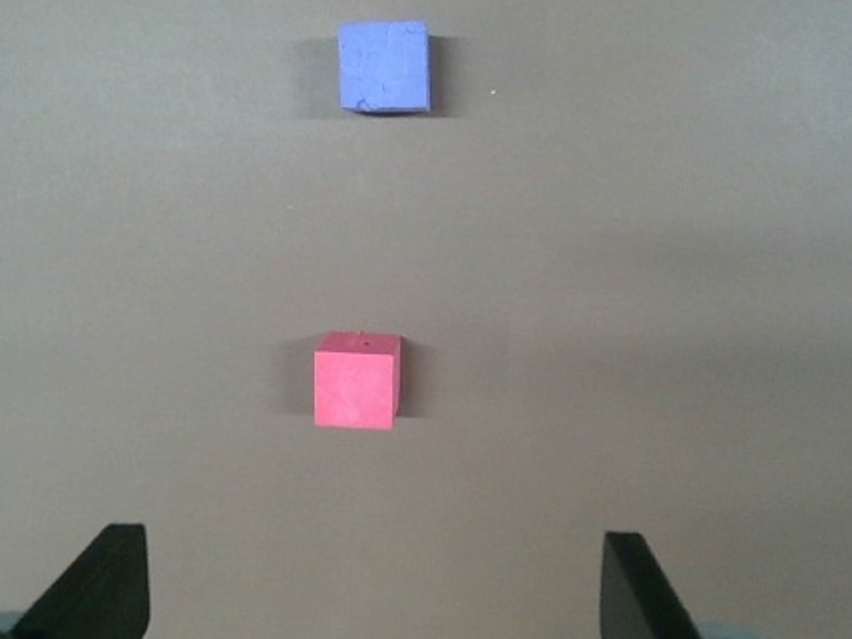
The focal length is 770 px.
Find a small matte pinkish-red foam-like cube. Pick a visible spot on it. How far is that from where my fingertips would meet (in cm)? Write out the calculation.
Where the fingertips would meet: pixel (375, 575), depth ≈ 16.4 cm
Small matte pinkish-red foam-like cube: pixel (359, 379), depth ≈ 58.1 cm
Forward = object depth - fingertip depth = 58.1 - 16.4 = 41.7 cm
Right of the fingertips ≈ -3.9 cm
Down from the fingertips ≈ 1.0 cm
Straight-line distance = sqrt(forward^2 + right^2 + down^2) = sqrt(41.7^2 + (-3.9)^2 + 1.0^2) = 41.9 cm
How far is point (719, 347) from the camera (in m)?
0.62
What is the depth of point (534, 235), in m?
0.61
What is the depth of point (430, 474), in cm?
65.2
